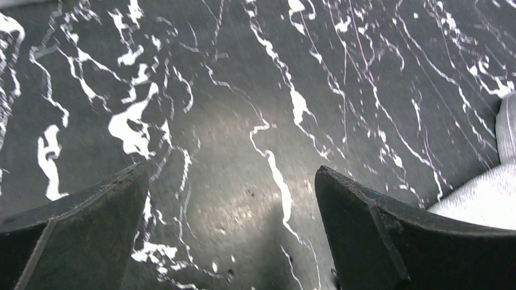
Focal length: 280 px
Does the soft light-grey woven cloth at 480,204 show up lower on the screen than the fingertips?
yes
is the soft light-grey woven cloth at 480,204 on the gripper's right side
yes
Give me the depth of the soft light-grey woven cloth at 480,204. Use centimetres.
~17 centimetres
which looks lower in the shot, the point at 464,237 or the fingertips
the point at 464,237
